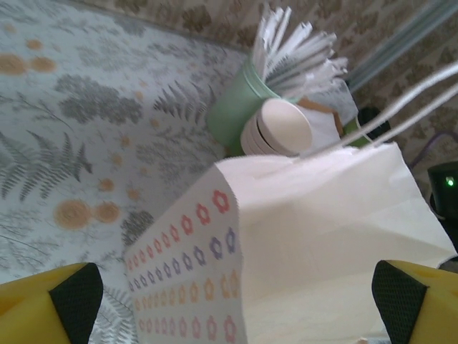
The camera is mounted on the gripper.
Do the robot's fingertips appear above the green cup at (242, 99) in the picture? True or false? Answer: false
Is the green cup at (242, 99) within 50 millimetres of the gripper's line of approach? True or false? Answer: true
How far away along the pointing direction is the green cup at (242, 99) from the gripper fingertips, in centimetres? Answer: 37.3 centimetres
